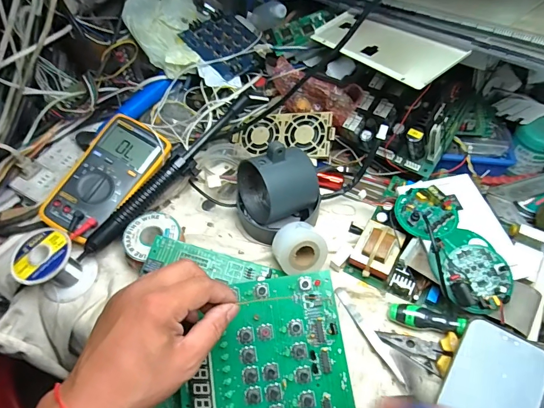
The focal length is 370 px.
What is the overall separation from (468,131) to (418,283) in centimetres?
21.8

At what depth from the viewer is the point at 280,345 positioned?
36.4 cm

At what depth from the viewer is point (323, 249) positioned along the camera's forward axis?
43.7 centimetres

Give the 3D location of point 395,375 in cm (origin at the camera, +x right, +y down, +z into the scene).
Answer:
(12.8, 17.9, 39.1)

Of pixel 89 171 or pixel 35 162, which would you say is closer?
pixel 89 171

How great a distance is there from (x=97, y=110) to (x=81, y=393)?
18.40 inches

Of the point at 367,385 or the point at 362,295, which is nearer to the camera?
the point at 367,385

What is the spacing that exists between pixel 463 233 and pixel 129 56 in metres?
0.579

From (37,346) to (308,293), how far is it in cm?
33.8

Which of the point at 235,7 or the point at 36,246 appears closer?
the point at 36,246

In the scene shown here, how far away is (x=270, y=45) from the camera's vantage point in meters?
0.523

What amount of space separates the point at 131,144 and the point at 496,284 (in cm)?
48.0

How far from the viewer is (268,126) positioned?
1.758 feet

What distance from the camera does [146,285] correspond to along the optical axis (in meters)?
0.280

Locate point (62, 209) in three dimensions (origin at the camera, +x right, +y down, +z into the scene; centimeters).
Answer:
(-26.2, 0.7, 46.9)

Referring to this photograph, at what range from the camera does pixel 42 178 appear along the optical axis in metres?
0.542

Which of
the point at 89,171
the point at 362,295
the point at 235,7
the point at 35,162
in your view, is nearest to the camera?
the point at 362,295

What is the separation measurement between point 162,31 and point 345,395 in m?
0.570

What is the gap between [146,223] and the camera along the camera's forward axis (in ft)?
1.534

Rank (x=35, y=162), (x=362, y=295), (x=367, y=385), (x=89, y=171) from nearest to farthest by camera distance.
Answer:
(x=367, y=385), (x=362, y=295), (x=89, y=171), (x=35, y=162)

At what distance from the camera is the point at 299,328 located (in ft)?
1.205

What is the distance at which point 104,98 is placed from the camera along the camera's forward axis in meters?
0.587

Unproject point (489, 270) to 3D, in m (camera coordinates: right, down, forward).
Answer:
(0.233, 0.071, 0.401)
